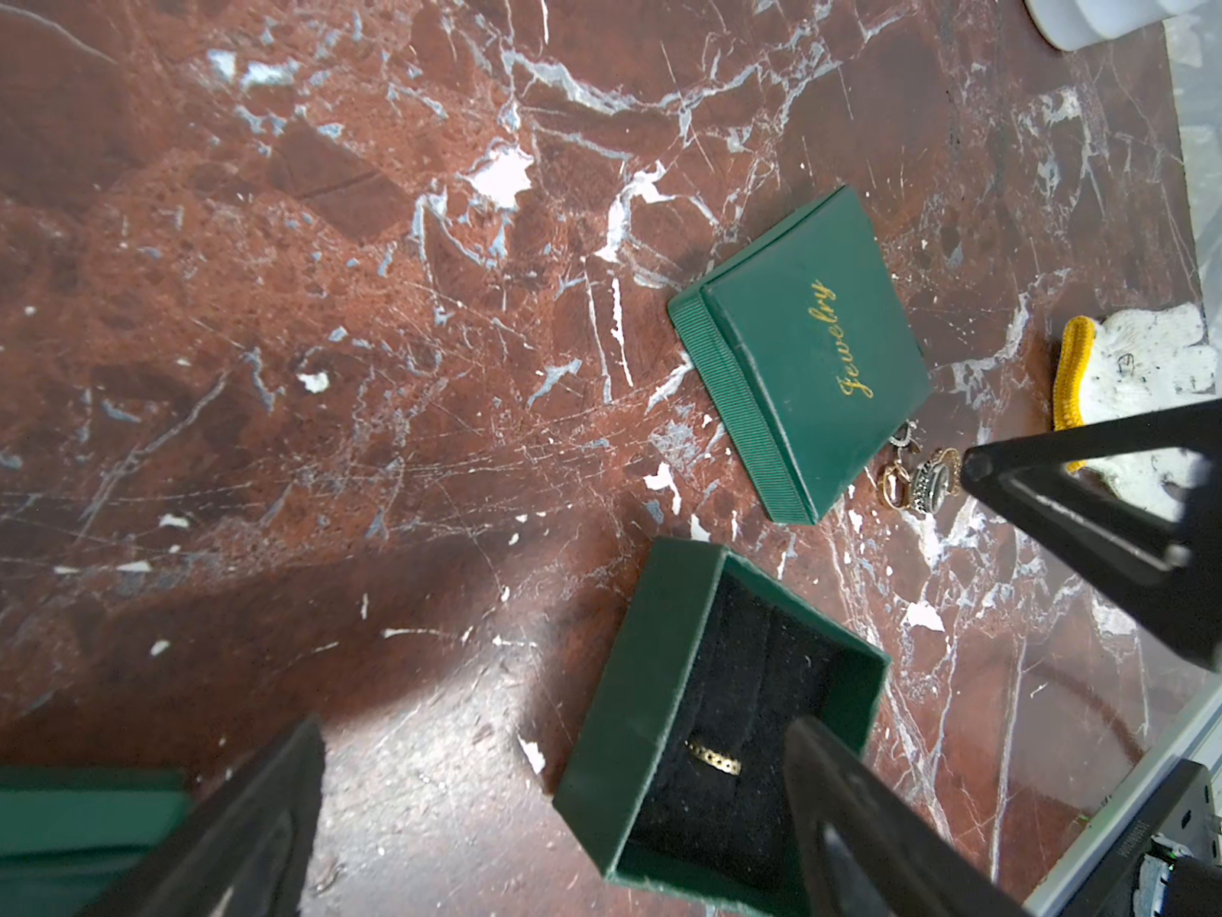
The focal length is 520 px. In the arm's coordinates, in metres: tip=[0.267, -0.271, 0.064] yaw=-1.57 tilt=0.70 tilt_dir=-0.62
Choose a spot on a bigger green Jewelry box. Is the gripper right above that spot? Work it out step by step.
Bigger green Jewelry box: pixel (793, 322)
Spot straight below the gripper: (473, 668)
Gap right in the image ~ 0.100 m
Gap up in the image ~ 0.098 m
Image right, in the arm's axes = (cos(yaw), sin(yaw)) = (cos(-1.57), sin(-1.57)) = (0.001, -1.000)
Image up, in the arm's axes = (-sin(yaw), cos(yaw)) = (1.000, 0.001)
Move = gap right * image right + gap up * image up = 0.100 * (0.001, -1.000) + 0.098 * (1.000, 0.001) = (0.098, -0.100) m
Target = tip + move = (0.267, -0.271) + (0.098, -0.100) = (0.365, -0.371) m
Distance to move = sqrt(0.098**2 + (-0.100)**2) = 0.140 m
Lined up (within 0.02 m)? 0.140 >= 0.02, so no
